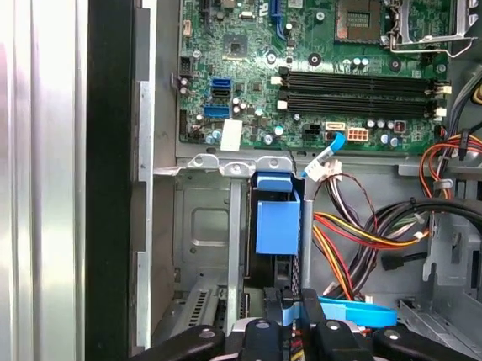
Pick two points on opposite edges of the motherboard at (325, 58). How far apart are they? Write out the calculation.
Actual size ~ 24.5 cm
Edges: (179, 54), (446, 62)
Apparent size = sqrt((446 - 179)**2 + (62 - 54)**2) = 267 px
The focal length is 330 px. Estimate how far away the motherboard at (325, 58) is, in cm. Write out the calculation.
Distance from the camera = focal length * actual size / apparent size = 330 * 24.5 / 267 = 30.3 cm
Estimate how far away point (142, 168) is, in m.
0.149
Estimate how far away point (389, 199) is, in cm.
32.2
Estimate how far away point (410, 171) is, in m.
0.314
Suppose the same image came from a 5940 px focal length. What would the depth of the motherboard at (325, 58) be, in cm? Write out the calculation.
Distance from the camera = focal length * actual size / apparent size = 5940 * 24.5 / 267 = 545.1 cm
